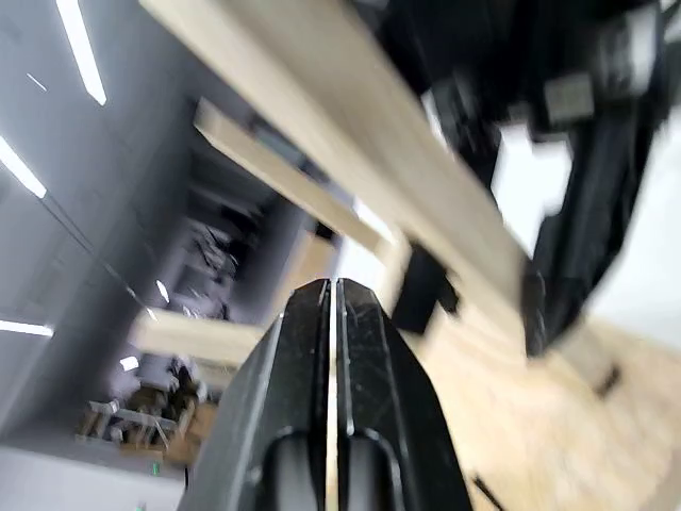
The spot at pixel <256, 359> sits 0.064 metres from the camera.
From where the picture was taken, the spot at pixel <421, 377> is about 0.065 metres away.
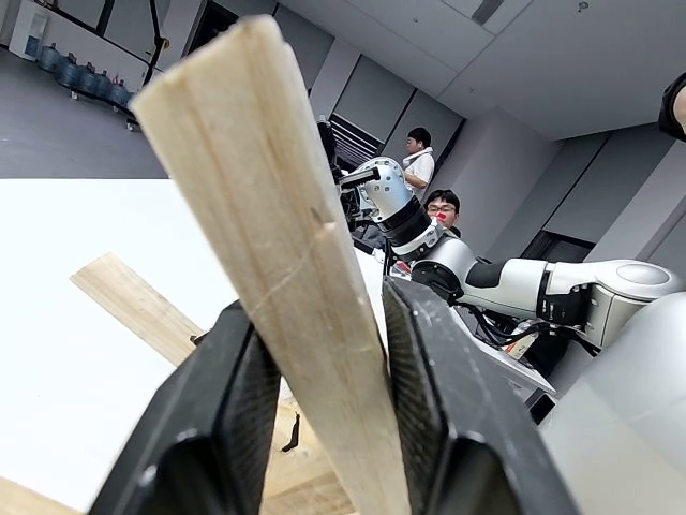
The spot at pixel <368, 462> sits 0.090 metres from the camera.
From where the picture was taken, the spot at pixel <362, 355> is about 0.075 metres away.
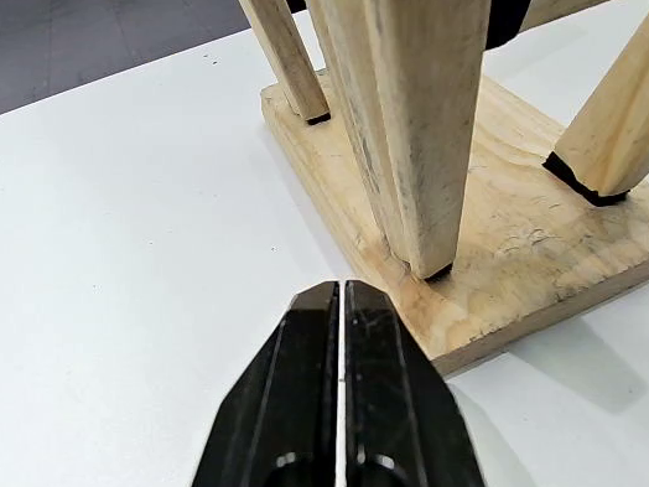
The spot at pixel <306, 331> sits 0.070 metres from the camera.
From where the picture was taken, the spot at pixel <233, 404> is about 0.064 metres away.
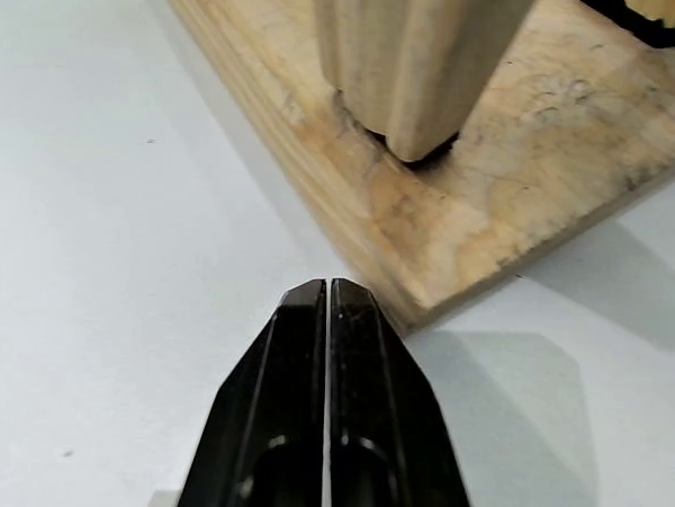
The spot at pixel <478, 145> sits 0.107 metres from the camera.
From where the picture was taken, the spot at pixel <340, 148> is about 0.112 metres away.
